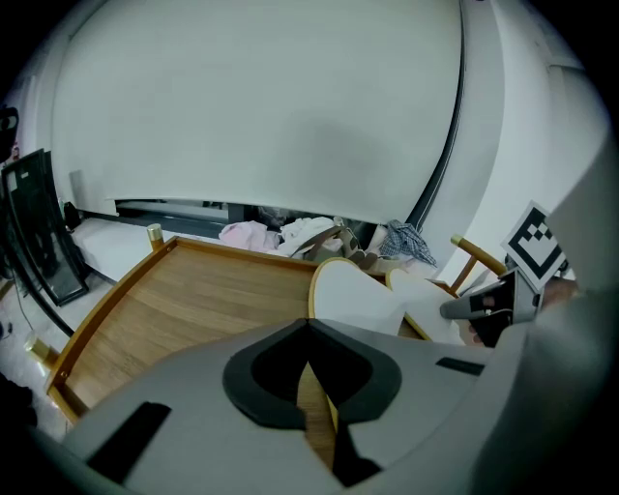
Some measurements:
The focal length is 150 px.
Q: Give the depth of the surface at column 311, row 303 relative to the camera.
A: About 179 mm.
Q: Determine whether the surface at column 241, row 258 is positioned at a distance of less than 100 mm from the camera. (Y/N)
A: N.
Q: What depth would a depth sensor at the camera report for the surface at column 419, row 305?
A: Somewhere near 200 mm.
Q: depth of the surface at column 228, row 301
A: 162 mm, roughly.
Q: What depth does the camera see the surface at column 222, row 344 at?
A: 67 mm.
